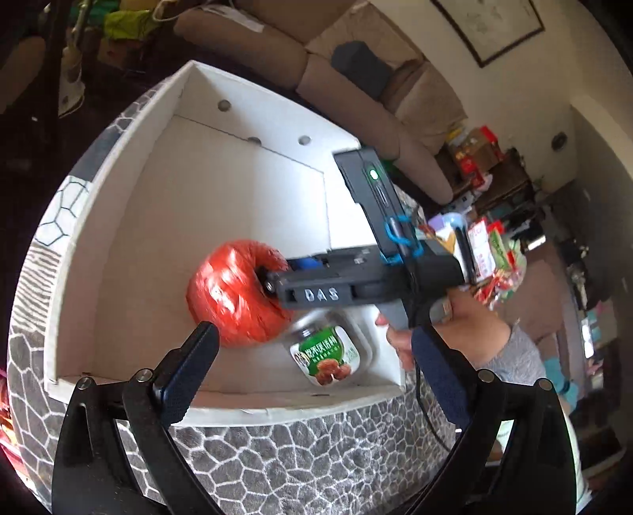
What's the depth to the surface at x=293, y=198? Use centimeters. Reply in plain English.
The camera sees the surface at x=293, y=198 at a depth of 39.2 cm.
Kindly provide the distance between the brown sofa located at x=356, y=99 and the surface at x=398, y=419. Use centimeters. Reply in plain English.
The actual distance between the brown sofa located at x=356, y=99 and the surface at x=398, y=419 is close to 120.8 cm.
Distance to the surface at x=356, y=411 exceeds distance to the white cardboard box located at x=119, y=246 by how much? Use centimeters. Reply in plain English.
The depth of the surface at x=356, y=411 exceeds that of the white cardboard box located at x=119, y=246 by 11.0 cm.
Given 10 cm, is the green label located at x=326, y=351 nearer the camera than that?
No.
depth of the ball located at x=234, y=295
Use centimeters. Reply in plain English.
The distance between the lens and the ball located at x=234, y=295 is 19.7 cm.
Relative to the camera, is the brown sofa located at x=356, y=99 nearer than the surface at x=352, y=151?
No.
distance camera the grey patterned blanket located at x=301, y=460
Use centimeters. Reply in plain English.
From the viewpoint of this photo, the grey patterned blanket located at x=301, y=460 is 22.4 cm away.
